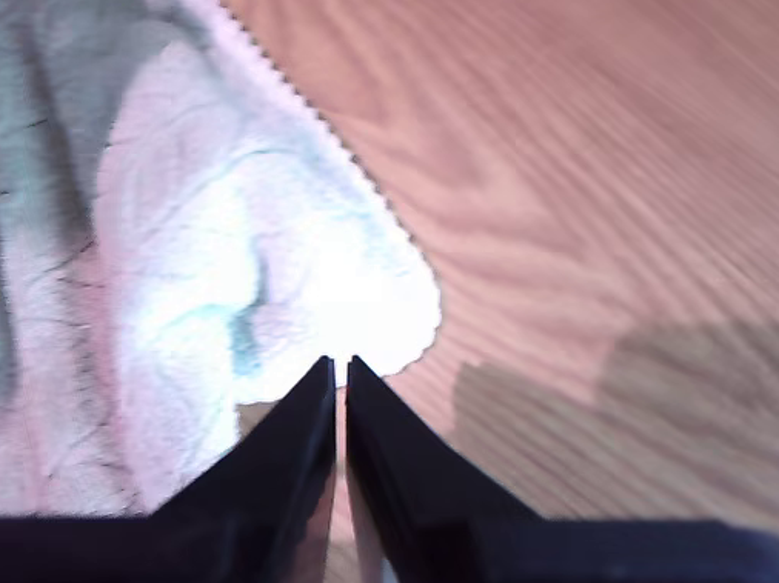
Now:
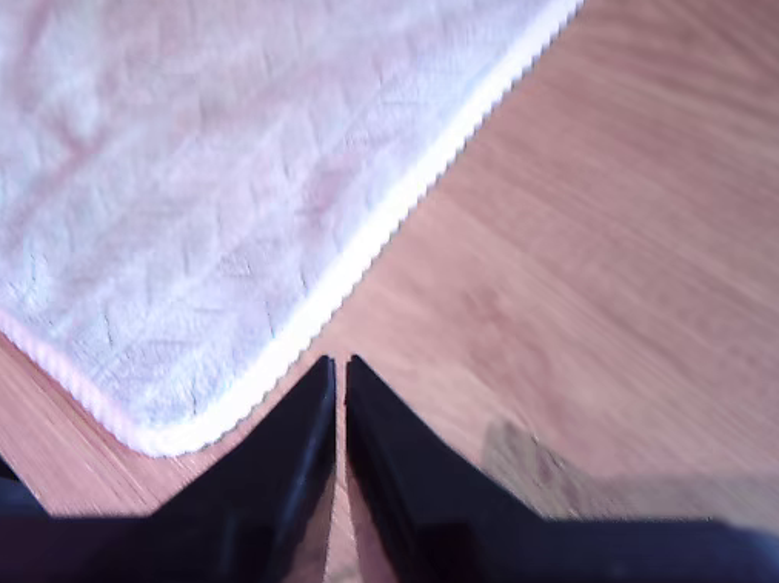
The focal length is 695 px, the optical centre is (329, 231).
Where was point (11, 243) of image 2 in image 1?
out of view
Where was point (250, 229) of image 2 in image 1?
out of view
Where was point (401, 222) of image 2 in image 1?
out of view
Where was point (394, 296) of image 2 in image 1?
out of view
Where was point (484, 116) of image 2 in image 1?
hidden
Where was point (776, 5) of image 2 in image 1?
out of view
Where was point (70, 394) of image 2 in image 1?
out of view
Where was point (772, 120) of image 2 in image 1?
out of view
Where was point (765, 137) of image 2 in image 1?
out of view
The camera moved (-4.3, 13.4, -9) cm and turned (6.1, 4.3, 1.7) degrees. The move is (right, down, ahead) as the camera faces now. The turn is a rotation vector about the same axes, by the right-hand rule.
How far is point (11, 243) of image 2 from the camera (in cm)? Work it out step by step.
Same point in image 1: out of view, so can't triangulate
Depth by eye ≈ 26.9 cm
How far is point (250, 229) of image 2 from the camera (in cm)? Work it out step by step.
Same point in image 1: out of view, so can't triangulate
Depth by eye ≈ 26.0 cm
